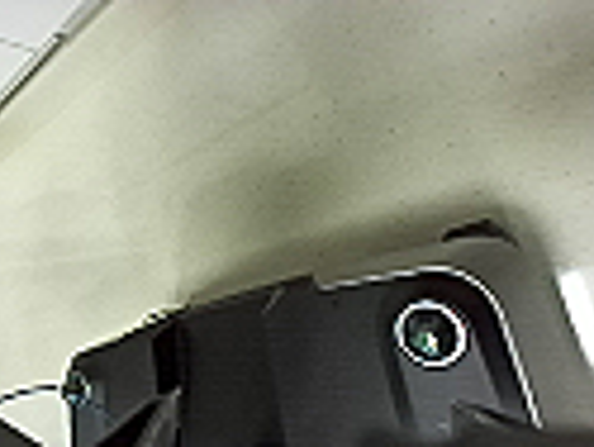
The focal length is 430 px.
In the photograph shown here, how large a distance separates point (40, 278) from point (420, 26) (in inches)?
45.74

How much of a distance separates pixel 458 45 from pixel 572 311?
0.380m

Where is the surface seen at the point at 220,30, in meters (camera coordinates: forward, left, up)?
(0.829, 0.149, 0.377)

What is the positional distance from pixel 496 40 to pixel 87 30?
93.8 cm

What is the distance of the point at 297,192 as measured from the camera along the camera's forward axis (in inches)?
29.54

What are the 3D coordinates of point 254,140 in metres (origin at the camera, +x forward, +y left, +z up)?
(0.793, 0.080, 0.155)

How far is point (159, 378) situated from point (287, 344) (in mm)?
221

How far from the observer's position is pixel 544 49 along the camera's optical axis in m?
0.576

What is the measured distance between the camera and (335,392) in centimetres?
40.9

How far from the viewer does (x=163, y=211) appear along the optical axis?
91.6 centimetres

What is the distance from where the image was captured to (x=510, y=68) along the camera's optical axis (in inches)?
23.39

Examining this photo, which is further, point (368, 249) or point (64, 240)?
point (64, 240)

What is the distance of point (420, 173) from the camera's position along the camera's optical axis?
0.652 m

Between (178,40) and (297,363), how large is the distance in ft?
2.424

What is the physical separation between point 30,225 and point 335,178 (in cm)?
98.4

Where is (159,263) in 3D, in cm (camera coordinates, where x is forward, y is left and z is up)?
(92.6, 30.5, -9.0)

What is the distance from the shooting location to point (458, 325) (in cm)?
34.7

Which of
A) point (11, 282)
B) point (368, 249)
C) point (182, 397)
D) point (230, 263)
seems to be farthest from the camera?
point (11, 282)

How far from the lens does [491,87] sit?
0.605 meters

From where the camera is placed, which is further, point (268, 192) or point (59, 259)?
point (59, 259)

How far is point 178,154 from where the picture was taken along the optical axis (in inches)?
35.08

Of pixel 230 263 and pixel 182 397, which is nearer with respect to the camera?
pixel 182 397

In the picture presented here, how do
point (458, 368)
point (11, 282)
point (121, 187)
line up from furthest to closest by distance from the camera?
point (11, 282), point (121, 187), point (458, 368)
